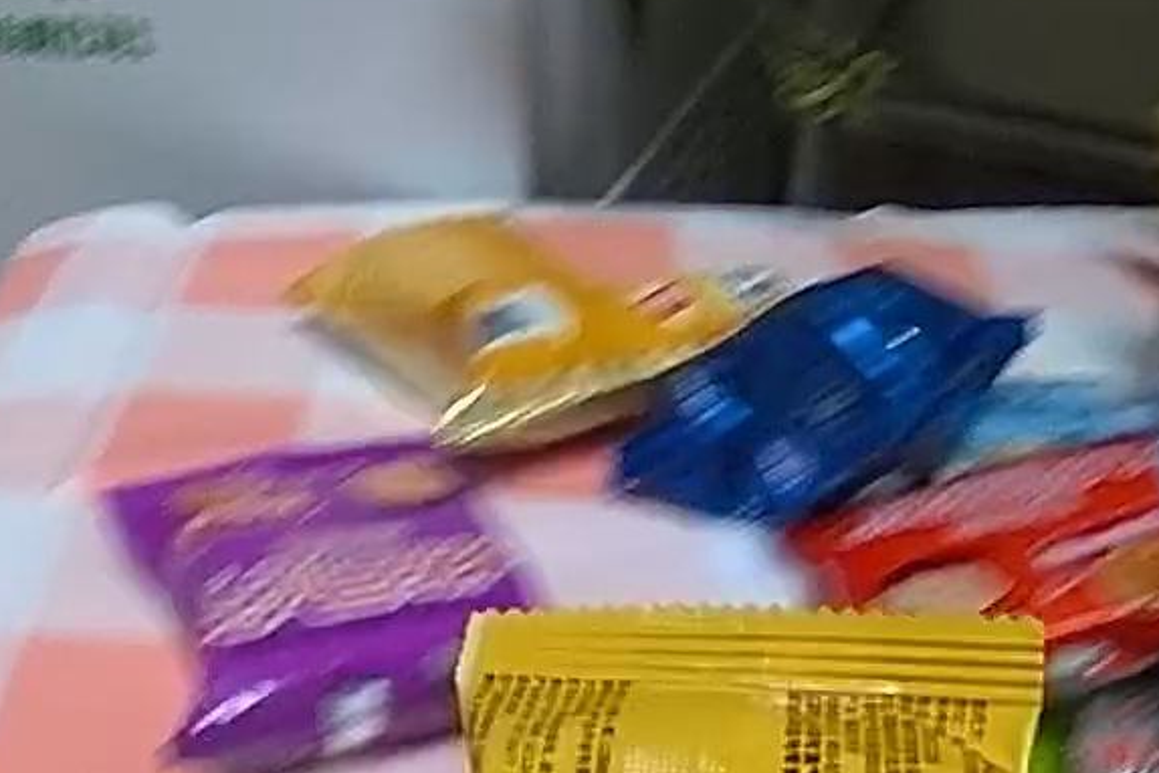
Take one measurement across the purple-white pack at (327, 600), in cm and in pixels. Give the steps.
Real size ≈ 7.0 cm
Edges: (186, 634), (510, 557)
Size in the image = √((510 - 186)² + (634 - 557)²) = 333 px
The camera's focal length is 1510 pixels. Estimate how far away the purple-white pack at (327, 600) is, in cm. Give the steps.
Distance from the camera = focal length × real size / size in the image = 1510 × 7.0 / 333 = 31.7 cm
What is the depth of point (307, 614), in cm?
29.3
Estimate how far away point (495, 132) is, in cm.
51.9
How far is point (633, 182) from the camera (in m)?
0.644
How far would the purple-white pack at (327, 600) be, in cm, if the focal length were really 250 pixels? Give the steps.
Distance from the camera = focal length × real size / size in the image = 250 × 7.0 / 333 = 5.3 cm
